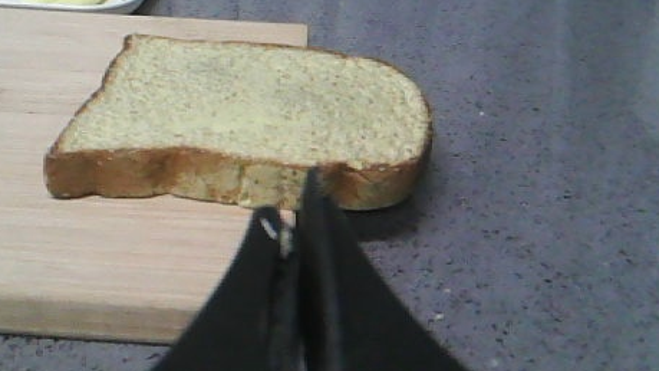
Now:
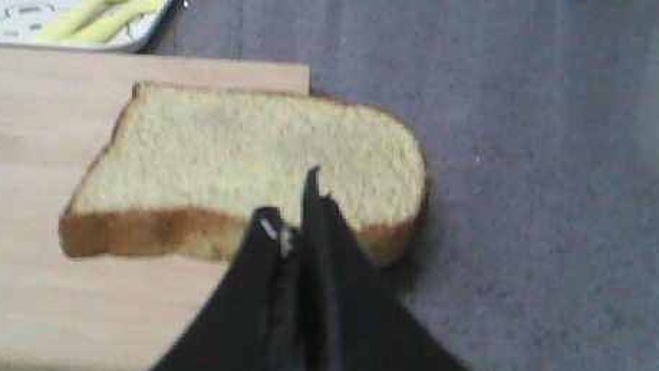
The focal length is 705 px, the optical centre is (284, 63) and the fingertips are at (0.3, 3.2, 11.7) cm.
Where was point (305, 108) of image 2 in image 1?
[303, 59]
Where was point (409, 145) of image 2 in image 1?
[411, 94]
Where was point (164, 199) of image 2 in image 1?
[155, 140]
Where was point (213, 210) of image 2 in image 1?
[207, 150]
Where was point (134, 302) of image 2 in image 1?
[123, 239]
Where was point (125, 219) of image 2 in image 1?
[114, 158]
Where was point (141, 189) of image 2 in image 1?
[131, 130]
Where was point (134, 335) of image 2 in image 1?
[123, 270]
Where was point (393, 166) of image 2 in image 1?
[394, 112]
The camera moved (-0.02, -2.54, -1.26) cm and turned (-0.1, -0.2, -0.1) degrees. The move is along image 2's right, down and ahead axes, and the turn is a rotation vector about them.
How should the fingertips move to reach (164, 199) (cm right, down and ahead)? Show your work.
Same point in image 1: (155, 140)
Lens distortion: small
With the camera's turn undone = (155, 140) rotated by (0.1, 0.2, 0.1) degrees = (157, 138)
Shift in y = 138 − 199 = -61 px
Pixels from centre = 138 − 63 = 75 px
Depth = (focal length × move down − pixels from centre × move ahead) ÷ shift = (705 × (-2.54) − 75 × (-1.26)) ÷ (-61) = (-1790.7 − (-94.5)) ÷ (-61) = -1696.2 ÷ (-61) = 27.8 cm
Right of the camera = (x − centre x) × depth ÷ focal length = (164 − 284) × 27.8 ÷ 705 = -4.7 cm
Down from the camera = (y − centre y) × depth ÷ focal length = (199 − 63) × 27.8 ÷ 705 = 5.4 cm
From the fingertips = (right, down, depth) − fingertips = (-4.7, 5.4, 27.8) − (0.3, 3.2, 11.7) = (-5.0, 2.2, 16.1) cm
Between the fingers? no
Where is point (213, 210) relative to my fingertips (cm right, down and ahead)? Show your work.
Same point in image 1: (207, 150)
Lens distortion: small
With the camera's turn undone = (207, 150) rotated by (0.1, 0.2, 0.1) degrees = (209, 149)
Shift in y = 149 − 210 = -61 px
Pixels from centre = 149 − 63 = 86 px
Depth = (focal length × move down − pixels from centre × move ahead) ÷ shift = (705 × (-2.54) − 86 × (-1.26)) ÷ (-61) = (-1790.7 − (-108.36)) ÷ (-61) = -1682.34 ÷ (-61) = 27.6 cm
Right of the camera = (x − centre x) × depth ÷ focal length = (213 − 284) × 27.6 ÷ 705 = -2.8 cm
Down from the camera = (y − centre y) × depth ÷ focal length = (210 − 63) × 27.6 ÷ 705 = 5.8 cm
From the fingertips = (right, down, depth) − fingertips = (-2.8, 5.8, 27.6) − (0.3, 3.2, 11.7) = (-3.1, 2.6, 15.9) cm
Between the fingers? no
